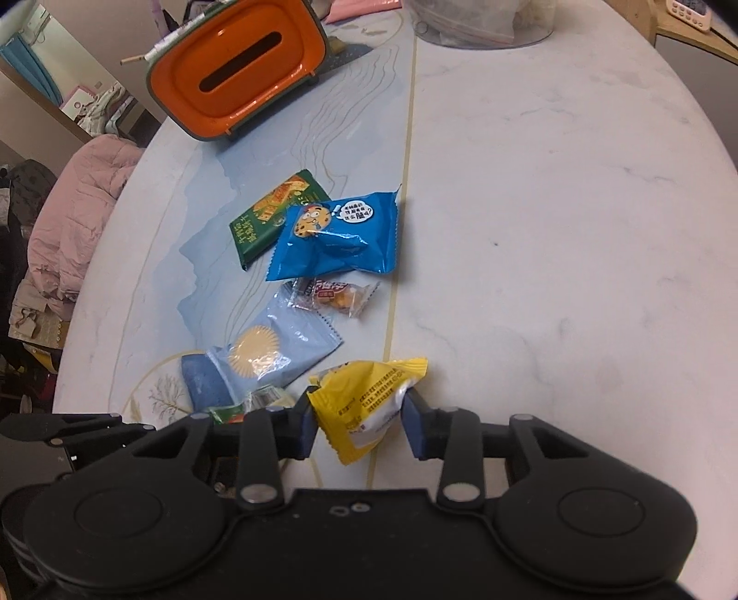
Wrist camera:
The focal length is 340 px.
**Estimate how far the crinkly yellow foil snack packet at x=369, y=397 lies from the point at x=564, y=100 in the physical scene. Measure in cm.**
29.4

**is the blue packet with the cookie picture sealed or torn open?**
It looks sealed.

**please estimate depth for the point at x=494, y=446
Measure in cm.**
8.9

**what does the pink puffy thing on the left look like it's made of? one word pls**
Fabric

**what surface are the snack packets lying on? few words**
White marble-look tabletop

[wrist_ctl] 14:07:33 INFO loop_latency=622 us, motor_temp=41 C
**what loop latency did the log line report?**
The loop latency was 622 us.

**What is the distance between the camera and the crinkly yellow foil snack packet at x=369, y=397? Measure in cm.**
13.7

